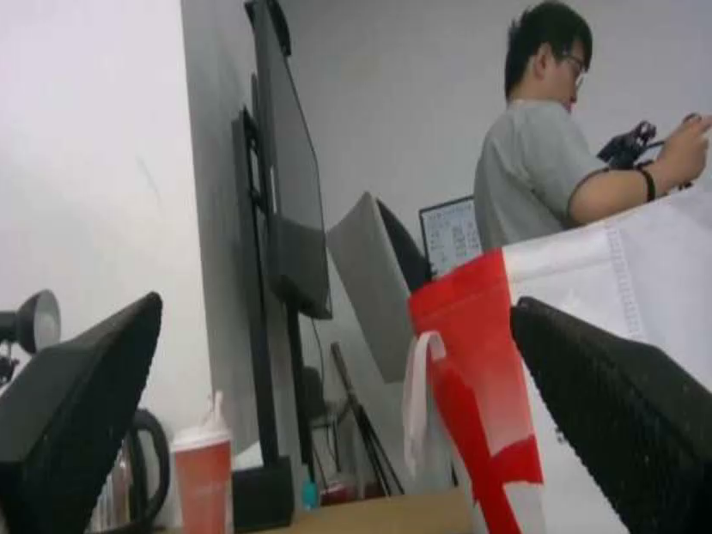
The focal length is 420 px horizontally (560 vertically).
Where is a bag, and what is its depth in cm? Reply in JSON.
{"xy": [630, 273], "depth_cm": 34.4}
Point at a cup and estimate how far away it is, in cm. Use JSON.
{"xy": [201, 449], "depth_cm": 56.0}
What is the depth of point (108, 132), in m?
1.099
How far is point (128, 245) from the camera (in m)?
1.072
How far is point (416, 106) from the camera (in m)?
3.390
